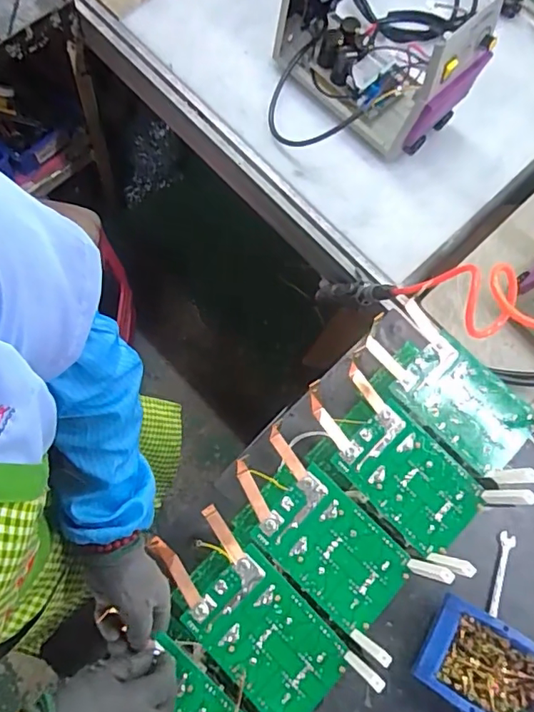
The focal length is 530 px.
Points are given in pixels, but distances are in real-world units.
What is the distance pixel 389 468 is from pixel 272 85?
2.281 ft

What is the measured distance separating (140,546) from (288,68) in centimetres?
82.8

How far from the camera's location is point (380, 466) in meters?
0.645

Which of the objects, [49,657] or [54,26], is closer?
[49,657]

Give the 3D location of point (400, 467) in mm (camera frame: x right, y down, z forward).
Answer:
(158, 134, 649)

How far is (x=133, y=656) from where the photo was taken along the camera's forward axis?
0.535 metres

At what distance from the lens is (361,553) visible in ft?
2.014

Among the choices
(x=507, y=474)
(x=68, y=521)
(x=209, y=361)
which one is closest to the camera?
(x=68, y=521)

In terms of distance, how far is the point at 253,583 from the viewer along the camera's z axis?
0.591m

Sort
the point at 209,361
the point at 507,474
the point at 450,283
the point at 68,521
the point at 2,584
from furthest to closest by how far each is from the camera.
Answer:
1. the point at 209,361
2. the point at 450,283
3. the point at 507,474
4. the point at 68,521
5. the point at 2,584

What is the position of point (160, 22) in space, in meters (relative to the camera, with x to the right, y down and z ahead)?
(-0.200, -0.622, 0.962)

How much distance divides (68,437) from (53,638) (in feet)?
1.178

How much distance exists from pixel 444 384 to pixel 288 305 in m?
0.989

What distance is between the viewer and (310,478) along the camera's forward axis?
62.8cm

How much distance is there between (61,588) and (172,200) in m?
1.298

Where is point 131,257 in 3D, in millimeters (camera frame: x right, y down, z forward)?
(-437, -317, 1651)

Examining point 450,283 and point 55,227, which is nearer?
point 55,227

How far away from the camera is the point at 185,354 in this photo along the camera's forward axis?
1493 mm

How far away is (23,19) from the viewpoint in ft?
2.931

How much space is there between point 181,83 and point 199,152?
0.117m

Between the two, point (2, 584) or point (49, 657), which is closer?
point (2, 584)

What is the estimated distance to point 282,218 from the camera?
0.897m

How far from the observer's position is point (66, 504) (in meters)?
0.484
